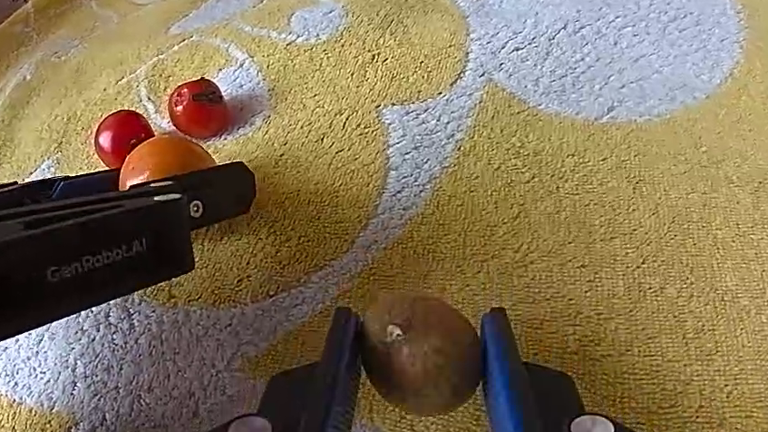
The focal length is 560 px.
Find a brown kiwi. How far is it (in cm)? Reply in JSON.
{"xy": [422, 352], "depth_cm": 10.9}
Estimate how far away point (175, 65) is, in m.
0.286
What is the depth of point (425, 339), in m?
0.110
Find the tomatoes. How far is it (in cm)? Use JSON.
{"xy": [197, 106], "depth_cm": 22.8}
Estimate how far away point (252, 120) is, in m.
0.242
